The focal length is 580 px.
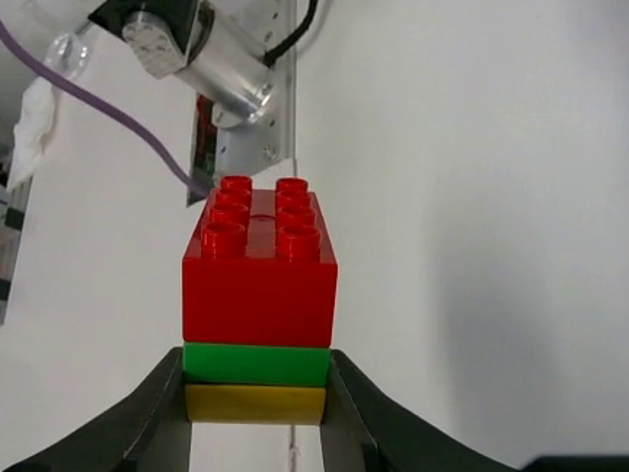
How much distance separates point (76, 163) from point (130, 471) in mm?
749

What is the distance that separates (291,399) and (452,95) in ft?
1.014

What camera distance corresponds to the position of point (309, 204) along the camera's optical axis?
0.154 m

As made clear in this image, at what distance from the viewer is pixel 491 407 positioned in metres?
0.301

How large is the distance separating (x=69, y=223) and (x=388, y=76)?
1.515 feet

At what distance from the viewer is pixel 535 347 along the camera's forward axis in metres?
0.299

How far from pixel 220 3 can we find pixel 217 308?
573 millimetres

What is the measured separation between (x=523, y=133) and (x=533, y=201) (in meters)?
0.045

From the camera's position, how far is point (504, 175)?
0.346 m

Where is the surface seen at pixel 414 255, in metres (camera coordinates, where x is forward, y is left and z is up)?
(0.365, -0.062, -0.013)

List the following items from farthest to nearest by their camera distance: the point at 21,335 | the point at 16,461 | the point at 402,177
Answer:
the point at 21,335, the point at 16,461, the point at 402,177

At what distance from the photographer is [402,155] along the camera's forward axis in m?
0.400

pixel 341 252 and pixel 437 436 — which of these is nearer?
pixel 437 436

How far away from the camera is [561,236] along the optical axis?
0.312 metres

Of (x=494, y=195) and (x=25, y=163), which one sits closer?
(x=494, y=195)

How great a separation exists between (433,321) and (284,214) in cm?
22.6

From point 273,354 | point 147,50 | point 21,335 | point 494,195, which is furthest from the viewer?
point 21,335

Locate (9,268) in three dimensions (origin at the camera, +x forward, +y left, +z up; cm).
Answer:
(77.5, 43.2, -4.6)

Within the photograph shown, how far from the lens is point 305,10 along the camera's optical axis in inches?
20.40

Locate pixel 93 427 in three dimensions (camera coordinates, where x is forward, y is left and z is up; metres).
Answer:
(0.089, 0.036, -0.032)

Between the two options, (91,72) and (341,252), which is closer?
(341,252)

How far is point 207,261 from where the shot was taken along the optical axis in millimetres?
115

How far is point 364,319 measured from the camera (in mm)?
372
